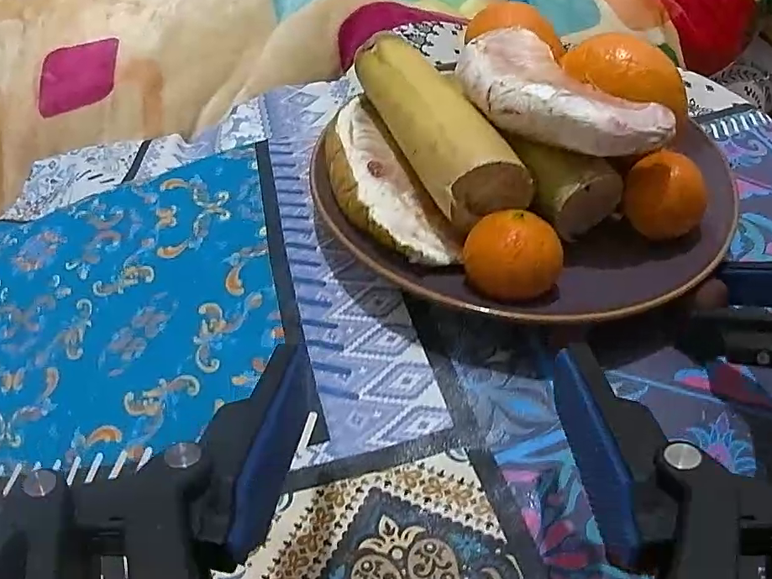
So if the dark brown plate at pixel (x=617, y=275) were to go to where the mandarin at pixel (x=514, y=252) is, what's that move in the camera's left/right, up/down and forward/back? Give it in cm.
left by 4.3, up by 1.0, back by 2.2

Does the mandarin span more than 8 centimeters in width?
no

